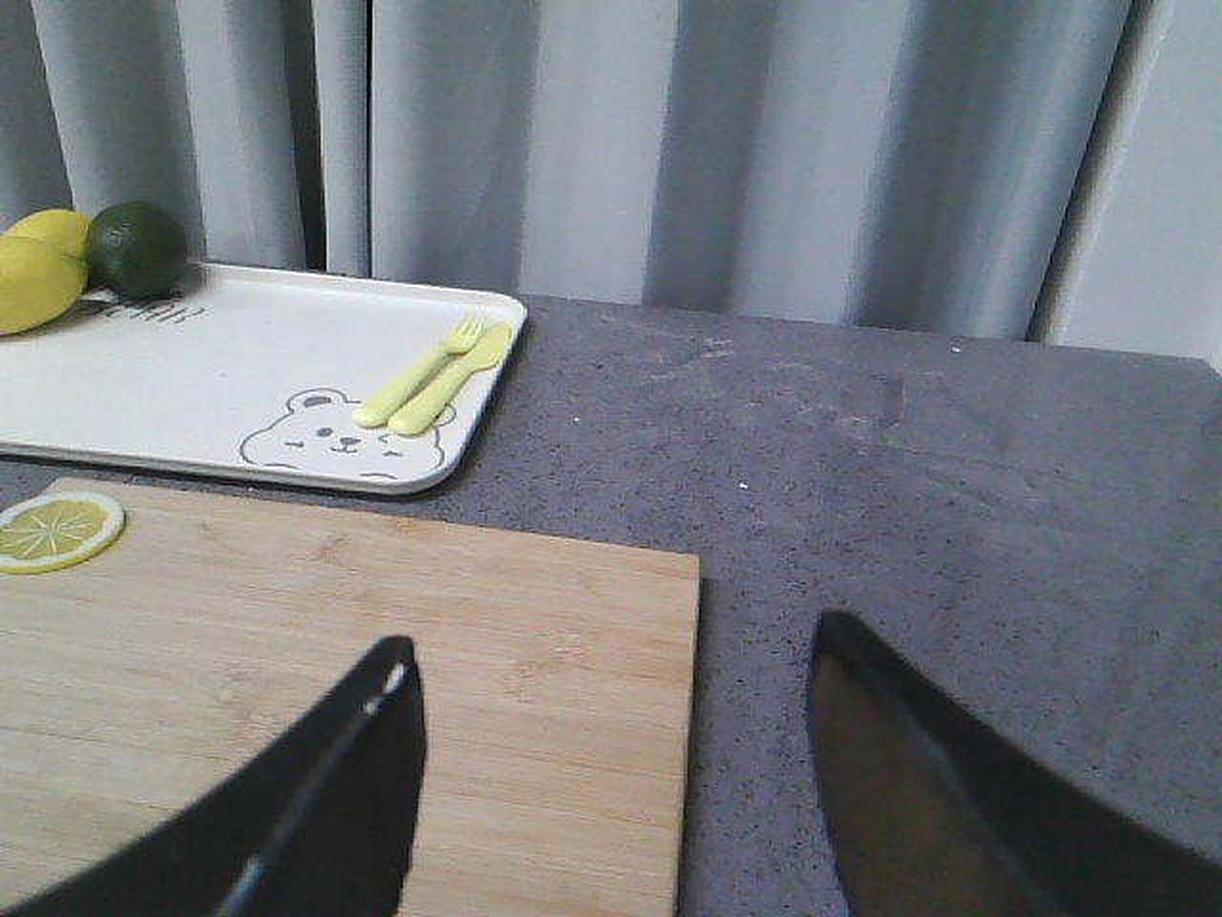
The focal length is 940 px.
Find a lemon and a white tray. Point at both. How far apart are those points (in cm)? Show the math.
Lemon: at (41, 277), depth ≈ 61.9 cm
White tray: at (239, 377), depth ≈ 60.6 cm
Offset across the image ≈ 14.9 cm
Depth offset = 61.9 − 60.6 = 1.3 cm
Distance = √(offset across the image² + depth offset²) = √(14.9² + 1.3²) = 15.0 cm
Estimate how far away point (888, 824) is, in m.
0.087
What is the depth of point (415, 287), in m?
0.725
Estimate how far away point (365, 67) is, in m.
0.698
